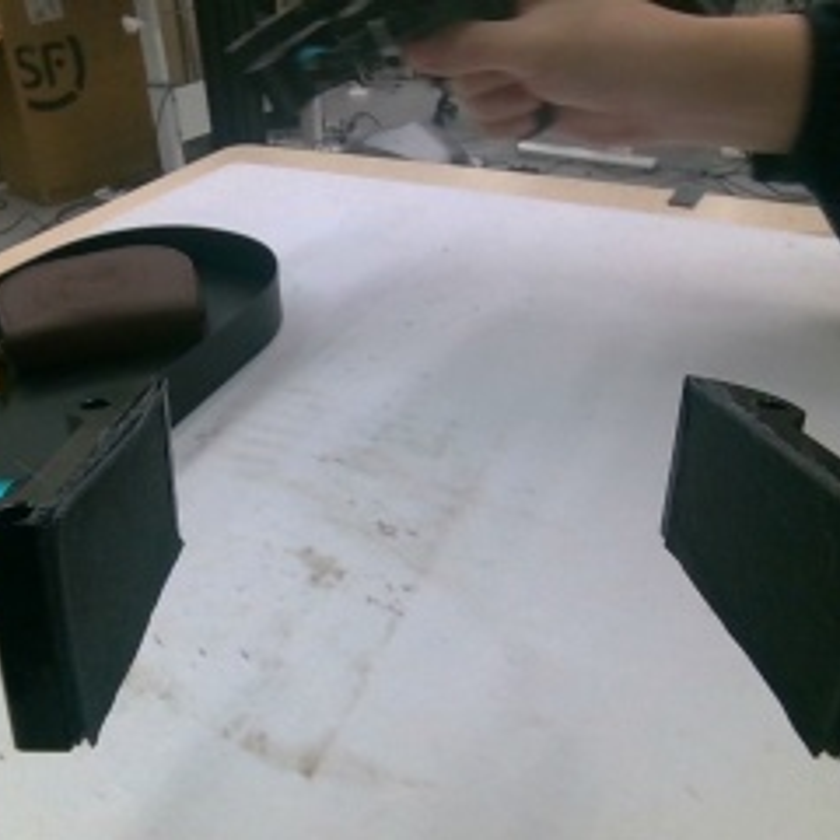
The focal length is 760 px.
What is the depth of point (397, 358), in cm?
39.5
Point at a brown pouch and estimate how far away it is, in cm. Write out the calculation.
Location: (110, 306)
Endpoints: (2, 331), (196, 284)
Apparent size = √((196 − 2)² + (331 − 284)²) = 200 px
Real size ≈ 10.1 cm
Depth = focal length × real size ÷ apparent size = 760 × 10.1 ÷ 200 = 38.4 cm
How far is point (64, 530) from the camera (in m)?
0.072
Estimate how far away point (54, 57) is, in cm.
236.3
